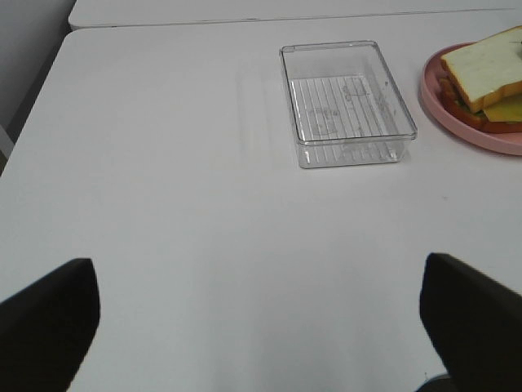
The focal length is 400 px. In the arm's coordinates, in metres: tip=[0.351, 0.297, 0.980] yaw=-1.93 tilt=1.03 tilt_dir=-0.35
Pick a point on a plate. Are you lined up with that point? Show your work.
Plate: at (508, 143)
Spot straight below the gripper: below the picture
Gap right in the picture ≈ 0.283 m
Gap up in the picture ≈ 0.265 m
Picture right, in the arm's axes = (cos(yaw), sin(yaw)) = (cos(-1.93), sin(-1.93)) = (-0.352, -0.936)
Picture up, in the arm's axes = (-sin(yaw), cos(yaw)) = (0.936, -0.352)
Move = gap right × picture right + gap up × picture up = 0.283 × (-0.352, -0.936) + 0.265 × (0.936, -0.352) = (0.148, -0.358) m
New position = tip + move = (0.351, 0.297) + (0.148, -0.358) = (0.499, -0.061) m
Distance to move = √(0.148² + (-0.358)²) = 0.387 m
Lined up (within 0.02 m)? 0.387 ≥ 0.02, so no
